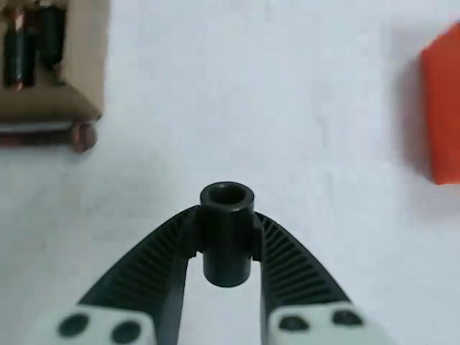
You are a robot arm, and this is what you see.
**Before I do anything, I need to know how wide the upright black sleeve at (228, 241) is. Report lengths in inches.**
1.0 in

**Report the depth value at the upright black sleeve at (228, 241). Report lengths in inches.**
Roughly 4.8 in.

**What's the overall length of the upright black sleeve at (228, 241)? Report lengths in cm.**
It's about 4.3 cm long.

